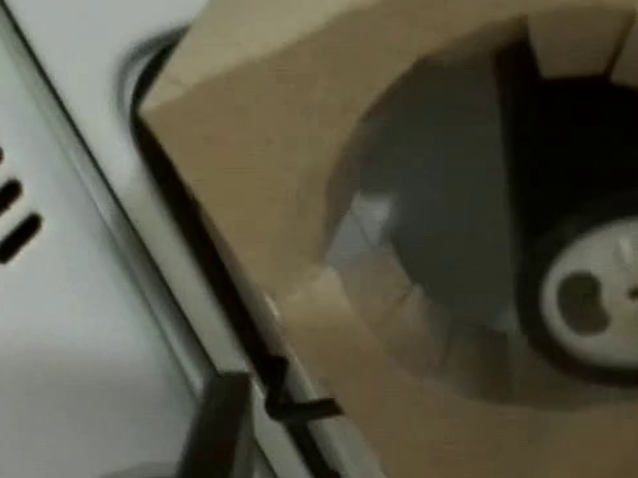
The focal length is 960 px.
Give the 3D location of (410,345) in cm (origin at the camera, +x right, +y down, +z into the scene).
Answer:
(1.8, 2.1, 18.8)

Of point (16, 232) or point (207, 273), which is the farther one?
point (207, 273)

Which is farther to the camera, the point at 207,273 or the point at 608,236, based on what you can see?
the point at 207,273

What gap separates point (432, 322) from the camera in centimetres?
19.3

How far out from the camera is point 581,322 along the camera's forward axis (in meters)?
0.147

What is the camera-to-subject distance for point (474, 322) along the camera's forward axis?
0.200m

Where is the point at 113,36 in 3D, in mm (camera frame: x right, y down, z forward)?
(-54, -53, 259)

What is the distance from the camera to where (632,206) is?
13.5cm

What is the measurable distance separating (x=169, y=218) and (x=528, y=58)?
0.152 m

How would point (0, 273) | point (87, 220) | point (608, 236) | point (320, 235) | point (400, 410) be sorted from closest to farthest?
point (608, 236) → point (320, 235) → point (400, 410) → point (0, 273) → point (87, 220)

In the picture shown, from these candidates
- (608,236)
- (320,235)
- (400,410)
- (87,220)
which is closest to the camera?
(608,236)

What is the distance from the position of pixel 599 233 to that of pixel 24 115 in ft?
0.569

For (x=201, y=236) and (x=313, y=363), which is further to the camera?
(x=201, y=236)

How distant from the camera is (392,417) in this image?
19.2 cm

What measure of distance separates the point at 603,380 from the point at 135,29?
16.1 centimetres

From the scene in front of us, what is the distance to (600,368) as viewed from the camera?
0.497ft

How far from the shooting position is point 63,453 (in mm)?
265

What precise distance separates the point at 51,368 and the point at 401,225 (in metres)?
0.121

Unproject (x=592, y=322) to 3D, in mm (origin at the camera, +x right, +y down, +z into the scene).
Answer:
(42, 13, 147)

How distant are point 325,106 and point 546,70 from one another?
0.114 ft

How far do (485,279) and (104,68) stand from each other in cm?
12.7

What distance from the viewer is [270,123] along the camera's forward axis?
0.514ft

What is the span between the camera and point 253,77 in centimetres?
15.2
